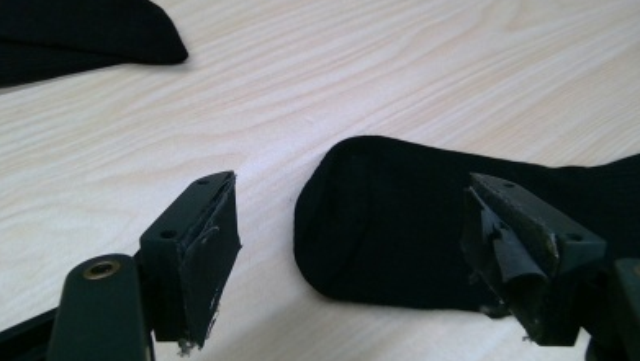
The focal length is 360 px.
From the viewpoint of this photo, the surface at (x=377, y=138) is 19 centimeters away.
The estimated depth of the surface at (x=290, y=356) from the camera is 14 centimeters.
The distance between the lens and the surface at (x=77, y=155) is 17 centimeters.
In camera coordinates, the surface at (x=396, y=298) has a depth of 15 centimeters.
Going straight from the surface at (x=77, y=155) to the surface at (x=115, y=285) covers 14 centimeters.
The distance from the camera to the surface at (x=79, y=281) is 6 centimeters.
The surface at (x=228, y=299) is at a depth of 14 centimeters.
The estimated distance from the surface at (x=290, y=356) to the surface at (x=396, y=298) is 5 centimeters.
